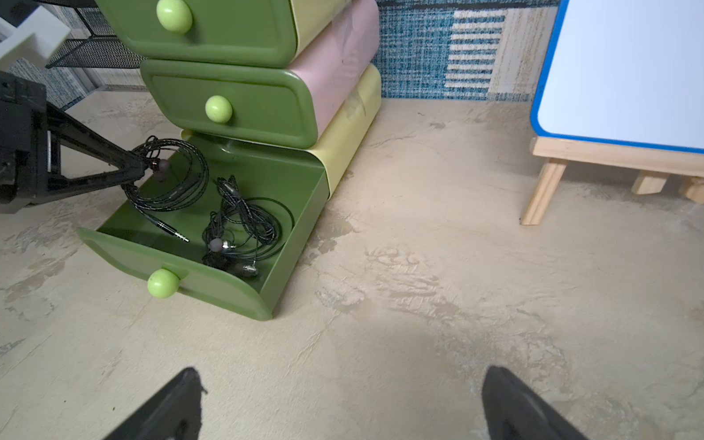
Distance of the spot at (322,120) from the lens? Use a full sentence.

Looking through the camera, the spot at (322,120) is about 28.3 cm away.

camera to the spot at (645,364) distance pls
Use a full sentence.

From the viewpoint of this photo, the spot at (645,364) is 22.5 cm away.

Which one is closer to the lens, the spot at (540,113) or the spot at (434,241), in this image? Use a full sentence.

Of the two, the spot at (540,113) and the spot at (434,241), the one nearest the camera is the spot at (540,113).

Need to know the nearer one: the spot at (78,180) or the spot at (627,244). Use a full sentence.

Of the spot at (78,180) and the spot at (627,244), the lower depth value goes to the spot at (78,180).

